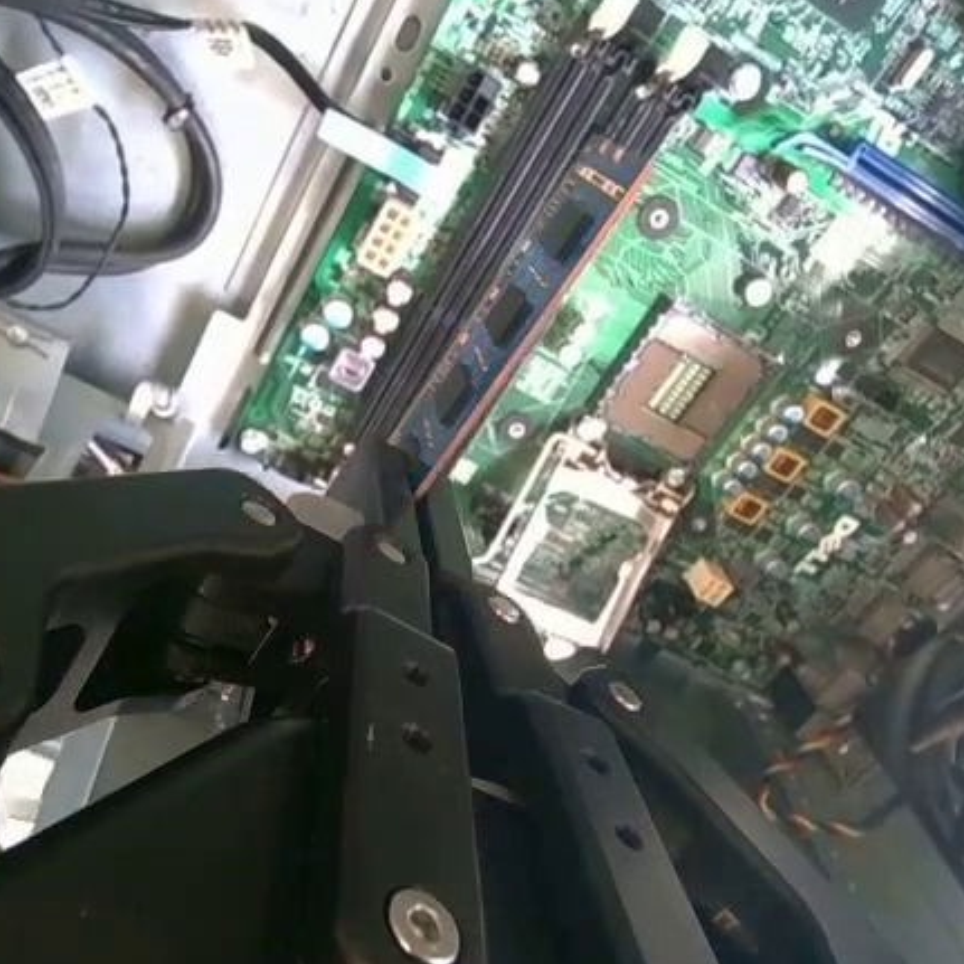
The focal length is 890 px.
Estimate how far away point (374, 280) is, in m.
0.257
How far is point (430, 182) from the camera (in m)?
0.227
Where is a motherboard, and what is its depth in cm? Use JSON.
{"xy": [779, 403], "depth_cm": 27.8}
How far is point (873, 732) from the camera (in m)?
0.272
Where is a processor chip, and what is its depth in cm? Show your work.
Pixel: (690, 374)
Endpoints: (648, 443), (719, 332)
Apparent span = sqrt((719 - 648)^2 + (443 - 332)^2) = 132 px
Actual span: about 4.0 cm
Distance = focal length * actual span / apparent span = 890 * 4.0 / 132 = 27.0 cm
